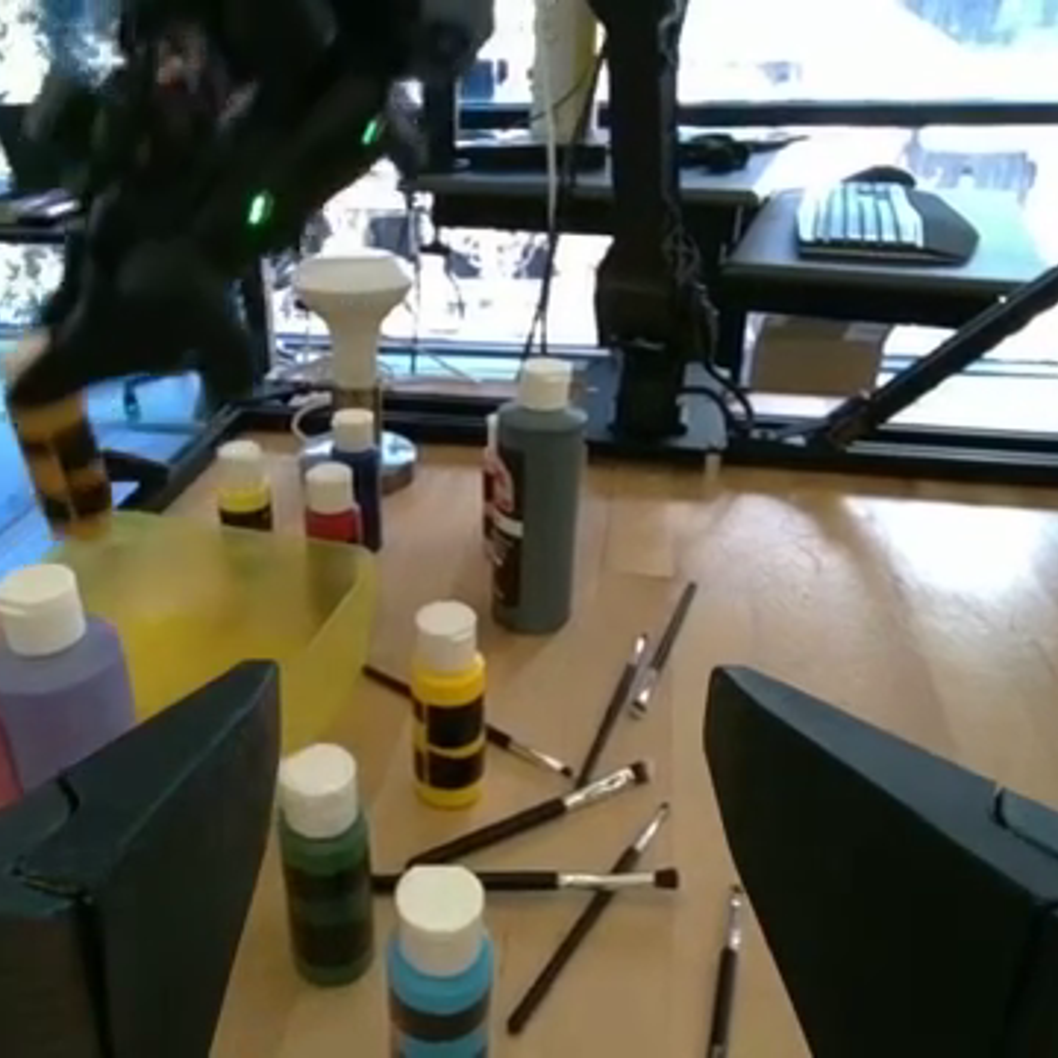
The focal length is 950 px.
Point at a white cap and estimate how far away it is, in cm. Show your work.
Position in the image: (436, 894)
Opposite edges: (439, 865), (439, 974)
Size in the image = 974 − 865 = 109 px
Actual size ≈ 3.1 cm
Distance from the camera = focal length × actual size / size in the image = 950 × 3.1 / 109 = 27.0 cm
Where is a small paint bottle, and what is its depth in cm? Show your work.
Position in the image: (318, 803)
Opposite edges: (282, 870), (370, 859)
Size in the image = √((370 − 282)² + (870 − 859)²) = 89 px
Actual size ≈ 3.2 cm
Distance from the camera = focal length × actual size / size in the image = 950 × 3.2 / 89 = 34.2 cm
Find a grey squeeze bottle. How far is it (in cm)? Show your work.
Position in the image: (542, 424)
Opposite edges: (528, 633), (547, 360)
Size in the image = √((547 − 528)² + (633 − 360)²) = 274 px
Actual size ≈ 16.5 cm
Distance from the camera = focal length × actual size / size in the image = 950 × 16.5 / 274 = 57.2 cm
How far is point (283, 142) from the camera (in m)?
0.393
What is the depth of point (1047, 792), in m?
0.453
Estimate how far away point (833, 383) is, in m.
2.228
